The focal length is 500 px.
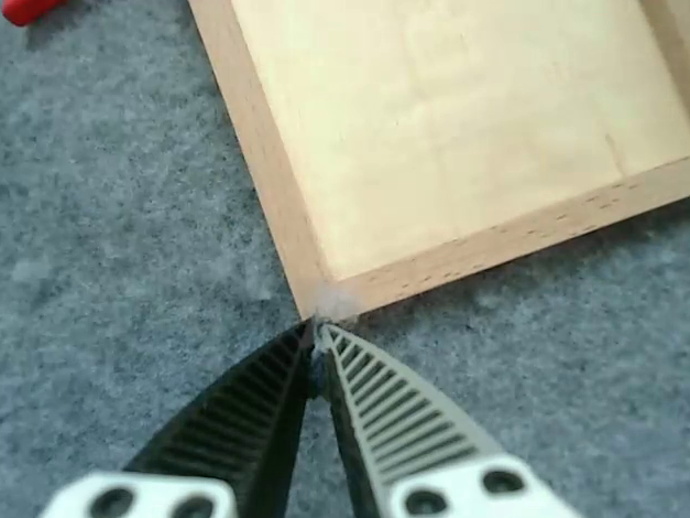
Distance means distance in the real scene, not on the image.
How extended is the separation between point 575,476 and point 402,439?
6.8 cm

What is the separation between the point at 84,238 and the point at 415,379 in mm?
101

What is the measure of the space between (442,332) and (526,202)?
0.040 metres

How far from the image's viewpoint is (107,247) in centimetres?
13.9

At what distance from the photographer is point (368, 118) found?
0.133 metres

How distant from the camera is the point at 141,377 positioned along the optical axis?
5.33 inches

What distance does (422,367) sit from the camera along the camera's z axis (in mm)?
129

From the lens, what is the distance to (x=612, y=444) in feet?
0.407

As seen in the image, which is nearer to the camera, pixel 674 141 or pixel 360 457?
pixel 360 457

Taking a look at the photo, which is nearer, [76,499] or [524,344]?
[76,499]

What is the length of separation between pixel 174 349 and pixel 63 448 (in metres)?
0.041

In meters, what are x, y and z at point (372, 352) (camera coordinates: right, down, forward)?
(0.006, 0.020, 0.106)

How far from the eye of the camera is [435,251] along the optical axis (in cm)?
12.4

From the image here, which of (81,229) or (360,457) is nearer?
(360,457)

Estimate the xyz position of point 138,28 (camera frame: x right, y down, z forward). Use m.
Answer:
(-0.059, -0.066, 0.142)

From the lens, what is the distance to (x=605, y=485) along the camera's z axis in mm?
124

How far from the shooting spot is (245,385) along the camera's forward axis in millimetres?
99

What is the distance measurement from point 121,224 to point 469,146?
97 mm

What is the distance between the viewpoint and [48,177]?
0.141 m

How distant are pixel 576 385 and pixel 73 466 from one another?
135 millimetres

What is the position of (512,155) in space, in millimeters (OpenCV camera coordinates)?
(43, -27, 129)
